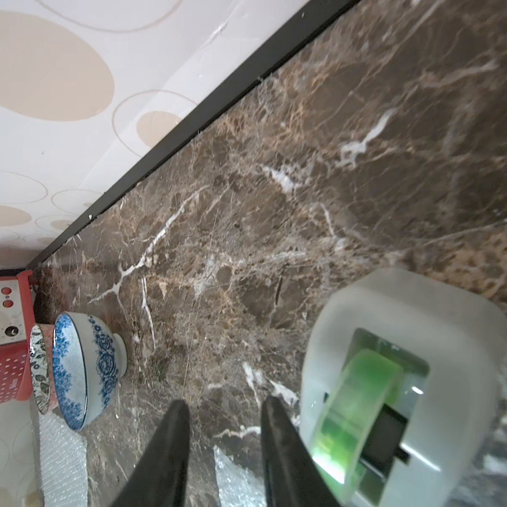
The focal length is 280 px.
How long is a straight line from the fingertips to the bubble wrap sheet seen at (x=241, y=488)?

6 inches

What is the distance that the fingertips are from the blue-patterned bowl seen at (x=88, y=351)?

9 inches

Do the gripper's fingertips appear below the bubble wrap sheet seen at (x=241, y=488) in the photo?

no

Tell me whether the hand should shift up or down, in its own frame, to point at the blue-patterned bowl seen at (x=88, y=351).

down

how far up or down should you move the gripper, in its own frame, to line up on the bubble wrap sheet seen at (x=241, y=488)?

down: 6 inches

